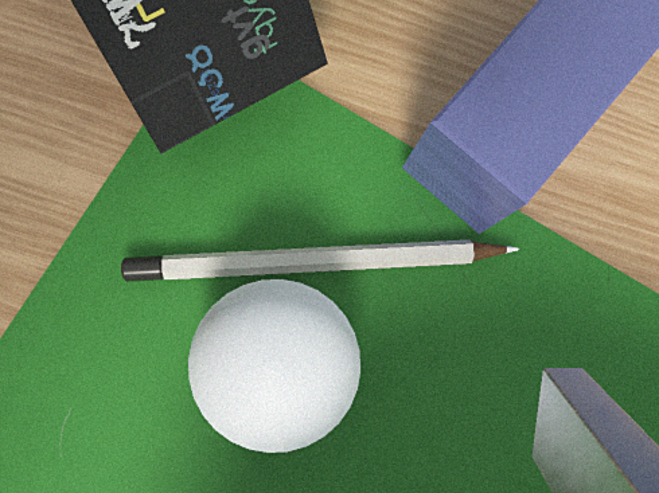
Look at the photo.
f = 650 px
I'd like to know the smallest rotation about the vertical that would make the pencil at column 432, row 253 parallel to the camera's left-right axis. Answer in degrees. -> 4 degrees.
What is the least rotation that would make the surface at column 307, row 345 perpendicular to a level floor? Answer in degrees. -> 67 degrees.
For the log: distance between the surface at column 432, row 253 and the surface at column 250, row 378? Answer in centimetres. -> 9.2 centimeters.
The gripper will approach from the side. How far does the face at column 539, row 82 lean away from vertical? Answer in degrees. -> 90 degrees.
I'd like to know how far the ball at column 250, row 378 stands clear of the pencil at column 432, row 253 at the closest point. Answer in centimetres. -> 1.2 centimeters.
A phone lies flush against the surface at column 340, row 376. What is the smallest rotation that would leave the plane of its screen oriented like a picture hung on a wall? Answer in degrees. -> 42 degrees.
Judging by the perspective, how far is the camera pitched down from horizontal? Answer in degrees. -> 80 degrees.
